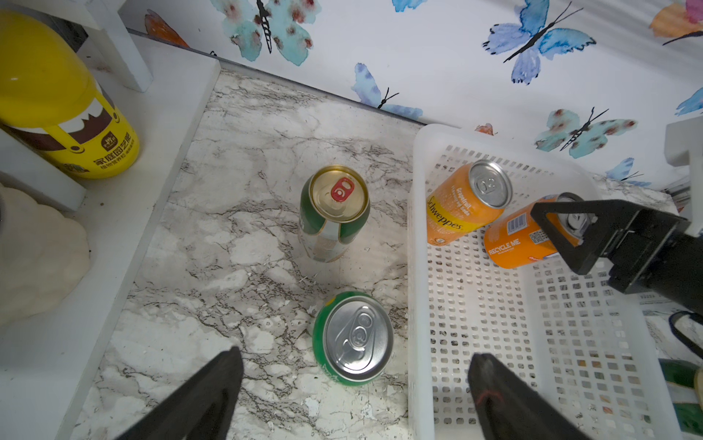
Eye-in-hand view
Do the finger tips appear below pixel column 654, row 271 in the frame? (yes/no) Yes
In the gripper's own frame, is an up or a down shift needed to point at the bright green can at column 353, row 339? down
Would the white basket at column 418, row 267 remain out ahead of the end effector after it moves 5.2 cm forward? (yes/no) Yes
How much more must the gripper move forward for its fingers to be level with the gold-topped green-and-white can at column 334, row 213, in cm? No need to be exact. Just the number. 13
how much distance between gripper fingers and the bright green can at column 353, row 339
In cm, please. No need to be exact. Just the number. 9
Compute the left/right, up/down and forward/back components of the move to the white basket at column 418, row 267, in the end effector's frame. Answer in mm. right 57 / down 43 / forward 118
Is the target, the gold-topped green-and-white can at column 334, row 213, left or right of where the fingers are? left
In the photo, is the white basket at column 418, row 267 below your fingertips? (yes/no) No
